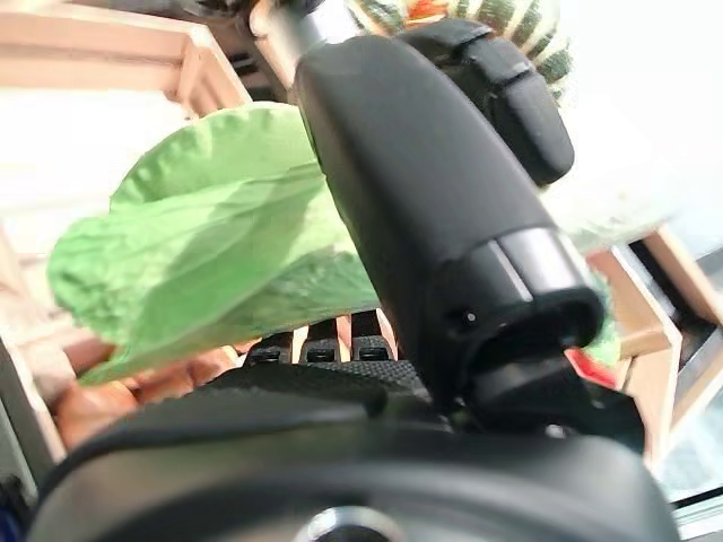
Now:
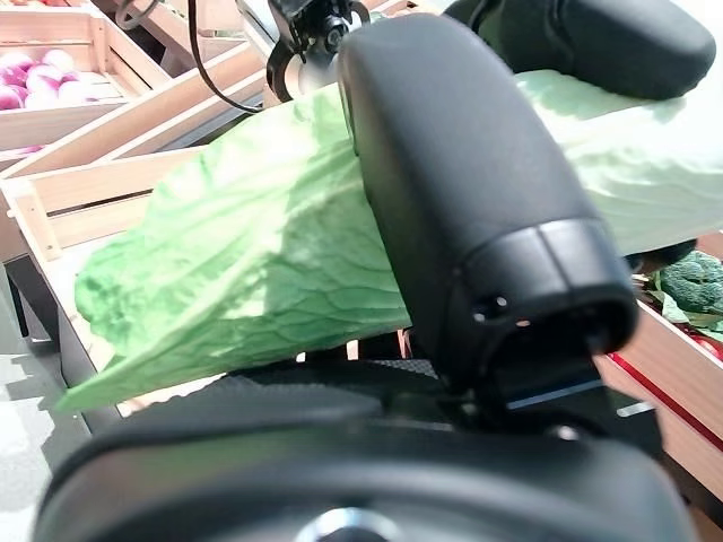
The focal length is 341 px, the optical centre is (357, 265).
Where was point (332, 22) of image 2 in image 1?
out of view
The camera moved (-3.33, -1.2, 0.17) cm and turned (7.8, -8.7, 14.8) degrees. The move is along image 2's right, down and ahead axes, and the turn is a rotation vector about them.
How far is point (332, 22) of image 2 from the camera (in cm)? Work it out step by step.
Match in image 1: out of view, so can't triangulate
Depth ≈ 18.9 cm
